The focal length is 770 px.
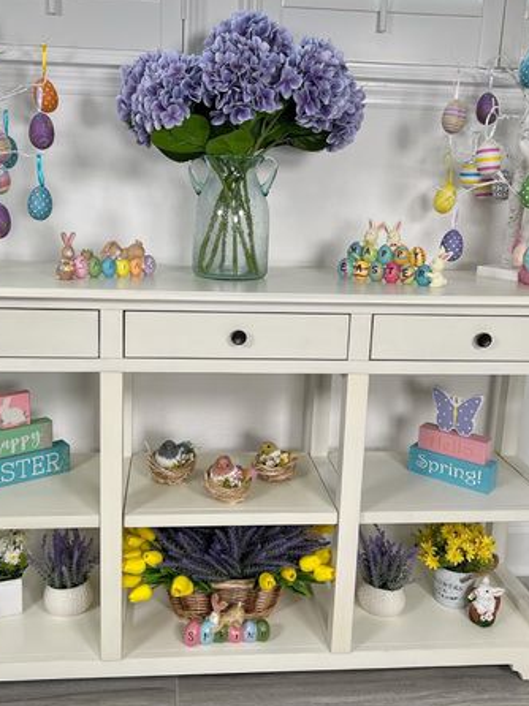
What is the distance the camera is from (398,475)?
6.22ft

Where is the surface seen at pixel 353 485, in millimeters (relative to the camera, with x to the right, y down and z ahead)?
(189, 279, 1663)

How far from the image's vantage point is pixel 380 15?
1.85 m

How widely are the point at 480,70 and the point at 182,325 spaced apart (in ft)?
3.33

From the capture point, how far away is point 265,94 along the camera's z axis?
1.44 meters

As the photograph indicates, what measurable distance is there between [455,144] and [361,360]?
0.70 metres

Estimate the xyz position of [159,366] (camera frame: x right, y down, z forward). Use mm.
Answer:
(-210, 27, 1539)

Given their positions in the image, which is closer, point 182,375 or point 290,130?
point 290,130

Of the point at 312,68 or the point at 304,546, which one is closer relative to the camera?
the point at 312,68

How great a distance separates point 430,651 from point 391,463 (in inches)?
17.4

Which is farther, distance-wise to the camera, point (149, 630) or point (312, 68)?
point (149, 630)

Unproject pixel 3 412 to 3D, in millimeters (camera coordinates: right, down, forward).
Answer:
(-592, 135, 1741)

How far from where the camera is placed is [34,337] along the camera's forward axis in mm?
1496

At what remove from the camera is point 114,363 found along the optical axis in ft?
5.02

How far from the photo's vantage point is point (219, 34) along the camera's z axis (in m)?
1.46

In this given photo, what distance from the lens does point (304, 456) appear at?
199 cm

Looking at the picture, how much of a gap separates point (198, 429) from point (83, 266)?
0.62m

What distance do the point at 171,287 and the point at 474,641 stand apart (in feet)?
3.44

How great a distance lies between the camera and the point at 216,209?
165cm

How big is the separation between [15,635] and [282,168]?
1.25 metres

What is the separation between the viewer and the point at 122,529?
5.40 feet
